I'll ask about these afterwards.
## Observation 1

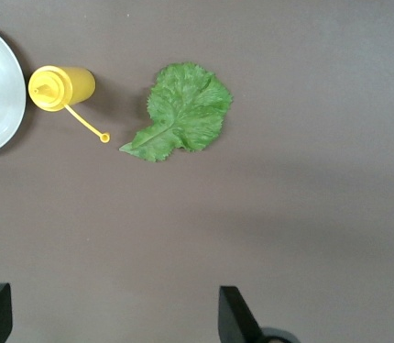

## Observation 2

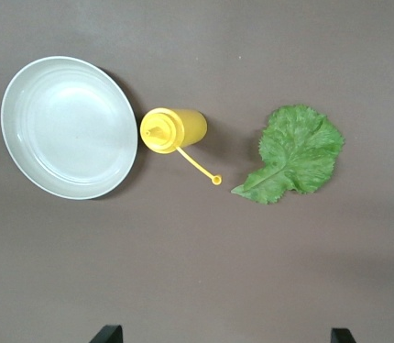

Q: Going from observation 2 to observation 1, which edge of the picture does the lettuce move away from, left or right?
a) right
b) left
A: a
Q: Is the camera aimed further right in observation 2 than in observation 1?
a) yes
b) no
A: b
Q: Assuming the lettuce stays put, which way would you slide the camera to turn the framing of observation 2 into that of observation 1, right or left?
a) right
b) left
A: a
